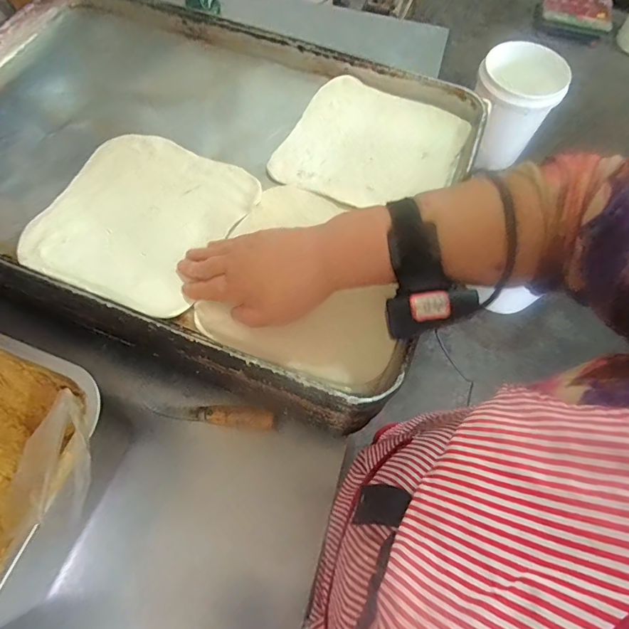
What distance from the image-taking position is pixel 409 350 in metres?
0.346

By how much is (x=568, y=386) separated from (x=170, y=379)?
437mm

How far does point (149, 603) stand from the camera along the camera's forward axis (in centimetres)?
45.8

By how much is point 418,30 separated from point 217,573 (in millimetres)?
992

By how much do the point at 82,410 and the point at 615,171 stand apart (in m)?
0.450

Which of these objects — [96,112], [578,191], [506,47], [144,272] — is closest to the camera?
[578,191]

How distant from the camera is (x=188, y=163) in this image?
0.450m

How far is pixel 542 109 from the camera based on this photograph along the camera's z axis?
1446mm

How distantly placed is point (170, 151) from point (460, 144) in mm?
331

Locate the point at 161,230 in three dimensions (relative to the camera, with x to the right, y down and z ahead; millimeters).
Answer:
(-157, -86, 417)

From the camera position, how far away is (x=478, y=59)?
79.24 inches

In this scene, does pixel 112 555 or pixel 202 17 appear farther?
pixel 202 17

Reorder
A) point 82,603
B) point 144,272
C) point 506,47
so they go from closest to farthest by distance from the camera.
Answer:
point 144,272, point 82,603, point 506,47

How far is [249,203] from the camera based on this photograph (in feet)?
1.424

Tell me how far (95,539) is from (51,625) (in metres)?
0.083

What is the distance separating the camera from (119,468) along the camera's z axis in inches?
19.53

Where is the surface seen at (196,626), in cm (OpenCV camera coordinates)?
(-13.2, 35.1, 45.9)

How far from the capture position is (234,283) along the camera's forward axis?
339mm

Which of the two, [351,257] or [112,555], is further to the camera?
[112,555]

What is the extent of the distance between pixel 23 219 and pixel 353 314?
0.365m

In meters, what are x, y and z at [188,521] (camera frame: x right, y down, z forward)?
(-0.156, 0.256, 0.505)

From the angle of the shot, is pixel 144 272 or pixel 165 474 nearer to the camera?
pixel 144 272

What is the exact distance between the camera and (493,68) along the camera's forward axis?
1.597 metres
